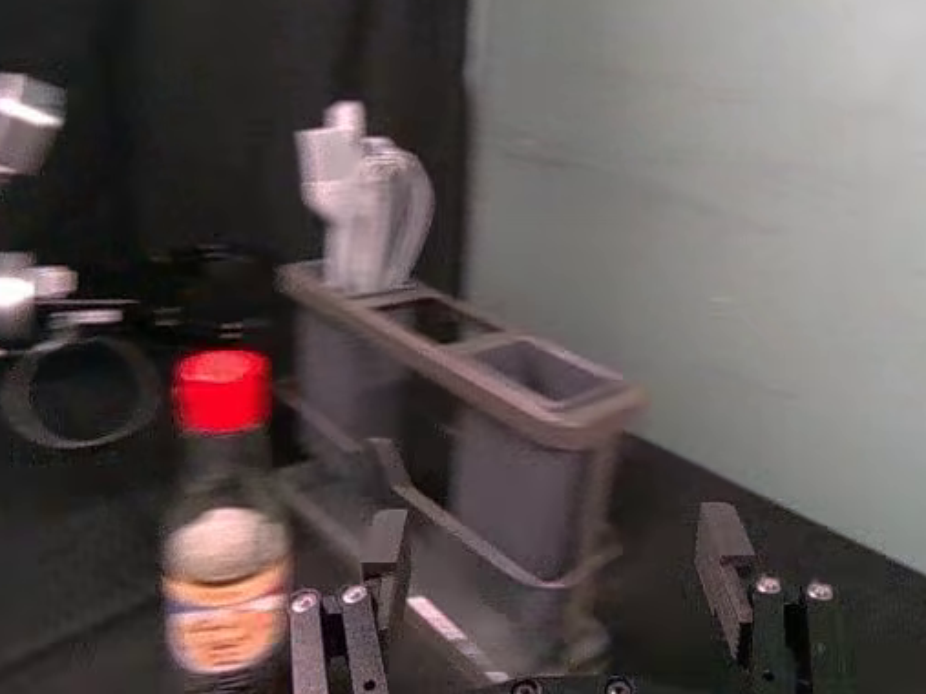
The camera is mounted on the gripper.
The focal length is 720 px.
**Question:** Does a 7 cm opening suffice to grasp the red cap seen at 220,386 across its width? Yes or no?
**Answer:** yes

